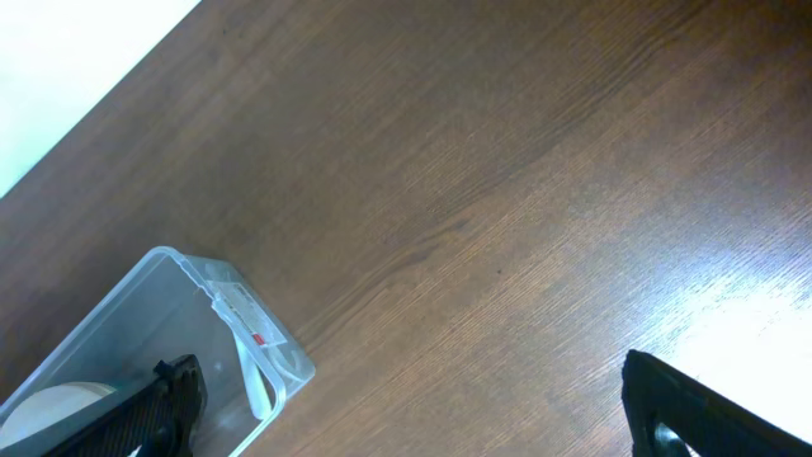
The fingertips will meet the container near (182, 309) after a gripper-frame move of 25 centimeters left, 20 centimeters down and 31 centimeters forward.
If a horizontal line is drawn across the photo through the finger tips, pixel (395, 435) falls below it.
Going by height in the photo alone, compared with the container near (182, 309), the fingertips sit lower.
